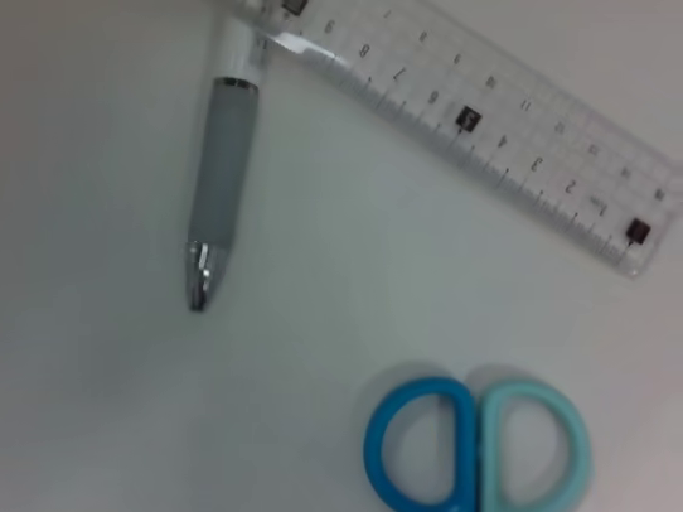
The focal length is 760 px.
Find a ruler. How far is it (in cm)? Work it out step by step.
Position in the image: (538, 145)
Edges: (429, 147), (494, 45)
Size in the image = sqrt((494 - 429)^2 + (147 - 45)^2) = 121 px
Physical size: about 2.9 cm
Depth = focal length * physical size / size in the image = 760 * 2.9 / 121 = 18.2 cm
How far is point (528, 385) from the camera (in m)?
0.185
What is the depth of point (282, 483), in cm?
18.6
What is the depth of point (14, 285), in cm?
18.8
